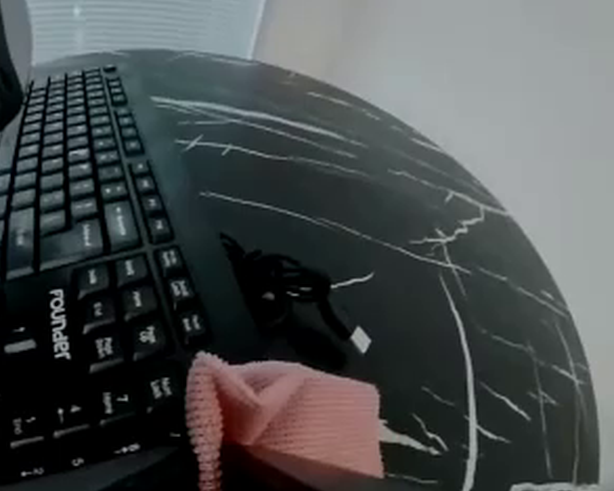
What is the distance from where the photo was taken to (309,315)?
7.78 inches

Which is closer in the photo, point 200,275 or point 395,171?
point 200,275

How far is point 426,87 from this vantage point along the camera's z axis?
887 mm

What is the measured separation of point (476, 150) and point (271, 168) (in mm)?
679

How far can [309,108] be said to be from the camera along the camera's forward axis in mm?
452

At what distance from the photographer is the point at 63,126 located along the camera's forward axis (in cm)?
20.2

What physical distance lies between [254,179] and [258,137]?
83mm

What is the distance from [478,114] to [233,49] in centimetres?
85.3

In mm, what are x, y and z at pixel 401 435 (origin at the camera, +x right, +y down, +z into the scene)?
(60, 107, 168)

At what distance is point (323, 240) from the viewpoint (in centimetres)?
25.5

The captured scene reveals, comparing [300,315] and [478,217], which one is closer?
[300,315]

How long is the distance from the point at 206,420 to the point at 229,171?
0.223 meters

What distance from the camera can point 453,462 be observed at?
168mm

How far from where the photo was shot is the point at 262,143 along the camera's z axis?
329mm

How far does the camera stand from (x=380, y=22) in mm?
995

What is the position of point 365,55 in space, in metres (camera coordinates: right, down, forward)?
(0.228, -0.663, 1.082)

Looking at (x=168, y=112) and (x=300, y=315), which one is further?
(x=168, y=112)

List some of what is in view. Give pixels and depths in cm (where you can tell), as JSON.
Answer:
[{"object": "cloth", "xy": [273, 410], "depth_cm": 10.9}, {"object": "thin black cable", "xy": [288, 275]}, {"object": "keyboard", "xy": [63, 242], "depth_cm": 13.5}]
